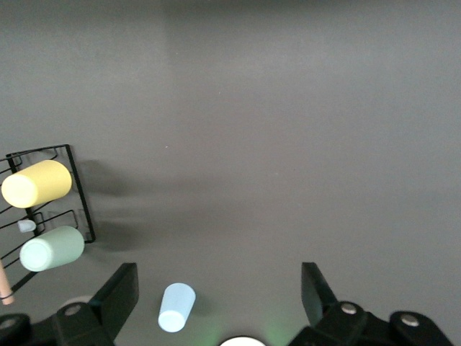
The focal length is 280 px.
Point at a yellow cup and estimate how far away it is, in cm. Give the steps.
Location: (45, 182)
Edge pixels: (30, 166), (42, 203)
Span in pixels = sqrt((42 - 30)^2 + (203 - 166)^2) = 39 px
Real span ≈ 6.7 cm
Depth = focal length * real span / span in pixels = 280 * 6.7 / 39 = 48.1 cm
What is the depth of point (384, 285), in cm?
66.1
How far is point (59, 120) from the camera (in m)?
0.569
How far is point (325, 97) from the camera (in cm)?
54.6
